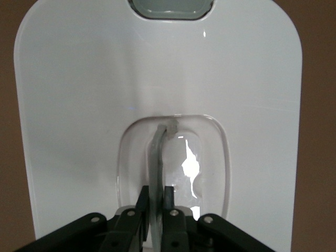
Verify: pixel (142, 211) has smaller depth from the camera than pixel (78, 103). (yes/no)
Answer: Yes.
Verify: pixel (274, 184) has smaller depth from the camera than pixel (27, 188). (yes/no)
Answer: No.
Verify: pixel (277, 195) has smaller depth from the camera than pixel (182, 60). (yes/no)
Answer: No.
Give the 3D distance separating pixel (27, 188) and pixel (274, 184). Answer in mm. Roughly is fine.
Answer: 217
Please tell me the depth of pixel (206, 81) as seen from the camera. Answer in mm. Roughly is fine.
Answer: 166
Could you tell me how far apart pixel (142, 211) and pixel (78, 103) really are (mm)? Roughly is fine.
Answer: 92
